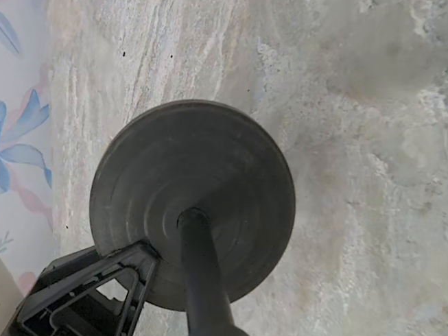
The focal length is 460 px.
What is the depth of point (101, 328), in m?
0.27
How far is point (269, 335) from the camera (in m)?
0.35
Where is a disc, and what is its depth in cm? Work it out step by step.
Location: (191, 156)
Edge pixels: (124, 127), (264, 279)
Size in the image = √((264 - 124)² + (279 - 127)²) = 207 px
Actual size ≈ 10.4 cm
Depth = focal length × actual size / size in the image = 460 × 10.4 / 207 = 23.1 cm
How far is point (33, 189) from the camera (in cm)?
77.3
